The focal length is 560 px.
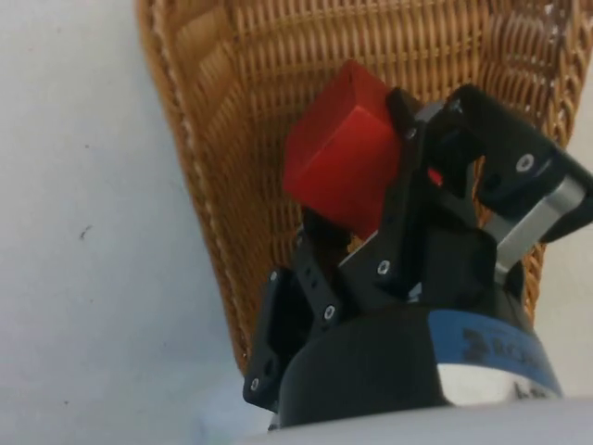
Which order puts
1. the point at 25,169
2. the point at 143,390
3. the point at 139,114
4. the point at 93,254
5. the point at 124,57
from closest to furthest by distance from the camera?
the point at 124,57, the point at 139,114, the point at 25,169, the point at 93,254, the point at 143,390

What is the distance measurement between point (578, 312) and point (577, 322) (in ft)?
0.036

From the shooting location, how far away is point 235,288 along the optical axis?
0.334 metres

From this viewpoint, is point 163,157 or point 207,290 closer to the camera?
point 163,157

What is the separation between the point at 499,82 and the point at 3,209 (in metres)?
0.320

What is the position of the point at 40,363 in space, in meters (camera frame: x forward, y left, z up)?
(0.486, 0.221, -0.112)

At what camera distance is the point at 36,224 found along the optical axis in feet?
1.271

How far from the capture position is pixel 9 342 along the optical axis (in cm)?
46.9

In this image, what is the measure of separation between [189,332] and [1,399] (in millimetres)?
208

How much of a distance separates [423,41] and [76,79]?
192 mm

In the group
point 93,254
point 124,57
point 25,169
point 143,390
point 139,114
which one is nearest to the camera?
point 124,57

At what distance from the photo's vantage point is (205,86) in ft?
0.892

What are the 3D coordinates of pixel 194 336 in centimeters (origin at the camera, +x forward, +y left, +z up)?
(46.0, 8.5, -8.4)

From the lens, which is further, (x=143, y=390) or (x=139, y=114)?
(x=143, y=390)

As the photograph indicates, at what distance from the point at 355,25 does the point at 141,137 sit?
0.144 meters

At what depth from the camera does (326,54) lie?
29.5cm

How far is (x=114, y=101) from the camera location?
32.8 cm

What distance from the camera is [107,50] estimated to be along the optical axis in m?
0.308

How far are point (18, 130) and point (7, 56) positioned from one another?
0.154 ft

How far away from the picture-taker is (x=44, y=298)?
17.07 inches

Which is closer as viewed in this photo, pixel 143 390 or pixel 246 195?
pixel 246 195

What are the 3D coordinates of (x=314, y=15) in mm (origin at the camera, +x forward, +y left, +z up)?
(283, -8, 108)

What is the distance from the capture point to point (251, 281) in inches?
13.97
